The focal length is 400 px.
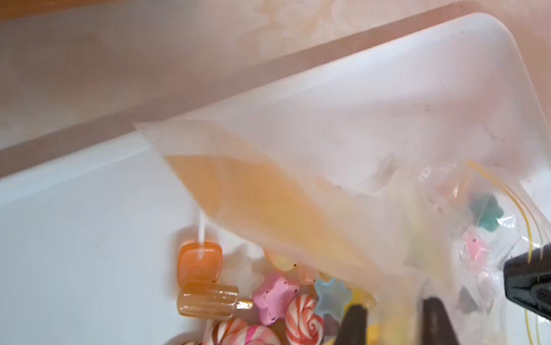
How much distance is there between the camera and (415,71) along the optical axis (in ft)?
0.857

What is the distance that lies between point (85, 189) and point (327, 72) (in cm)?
13.3

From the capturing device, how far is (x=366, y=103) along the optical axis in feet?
0.831

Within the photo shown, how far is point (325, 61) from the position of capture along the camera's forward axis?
0.832ft

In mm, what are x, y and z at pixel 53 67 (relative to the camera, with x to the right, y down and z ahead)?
(-104, -51, 227)

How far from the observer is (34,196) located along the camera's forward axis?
221 millimetres

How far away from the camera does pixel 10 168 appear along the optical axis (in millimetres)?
224

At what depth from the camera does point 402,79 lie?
259mm

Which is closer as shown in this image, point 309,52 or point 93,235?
point 93,235

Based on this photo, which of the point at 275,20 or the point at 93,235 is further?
the point at 275,20

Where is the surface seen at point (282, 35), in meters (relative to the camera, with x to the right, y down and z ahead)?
(0.004, -0.079, 0.249)

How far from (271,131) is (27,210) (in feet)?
0.365

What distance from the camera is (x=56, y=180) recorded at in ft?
0.732

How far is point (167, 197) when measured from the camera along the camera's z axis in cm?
23.2

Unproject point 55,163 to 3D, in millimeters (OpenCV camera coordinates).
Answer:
(-96, -7, 221)

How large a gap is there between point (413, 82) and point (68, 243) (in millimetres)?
203

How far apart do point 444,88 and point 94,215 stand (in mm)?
215

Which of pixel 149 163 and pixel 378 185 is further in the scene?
pixel 378 185

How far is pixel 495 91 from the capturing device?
10.79 inches

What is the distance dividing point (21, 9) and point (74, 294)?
0.398 ft

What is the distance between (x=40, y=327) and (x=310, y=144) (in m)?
0.141
